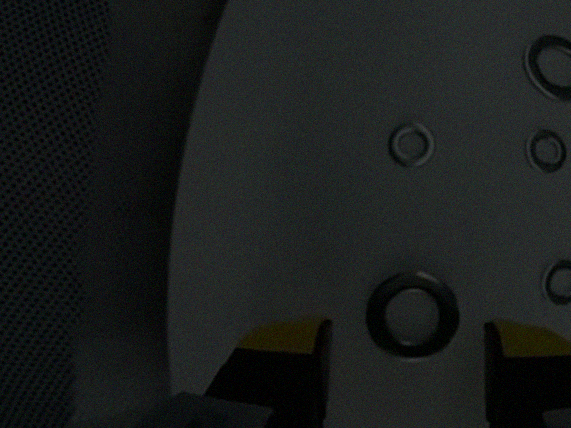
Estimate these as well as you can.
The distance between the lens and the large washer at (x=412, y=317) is 13.1cm.
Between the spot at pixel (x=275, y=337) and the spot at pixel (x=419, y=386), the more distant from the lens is the spot at pixel (x=419, y=386).
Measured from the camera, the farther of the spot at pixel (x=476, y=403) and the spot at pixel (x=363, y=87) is the spot at pixel (x=363, y=87).
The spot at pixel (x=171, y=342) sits 16.7cm from the camera.
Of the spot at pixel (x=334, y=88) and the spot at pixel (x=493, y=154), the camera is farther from the spot at pixel (x=334, y=88).
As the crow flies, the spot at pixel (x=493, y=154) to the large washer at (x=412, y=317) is 7.4cm.
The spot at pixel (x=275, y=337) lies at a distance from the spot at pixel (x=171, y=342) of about 9.3cm.
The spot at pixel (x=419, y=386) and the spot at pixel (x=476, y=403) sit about 2.6cm from each other.
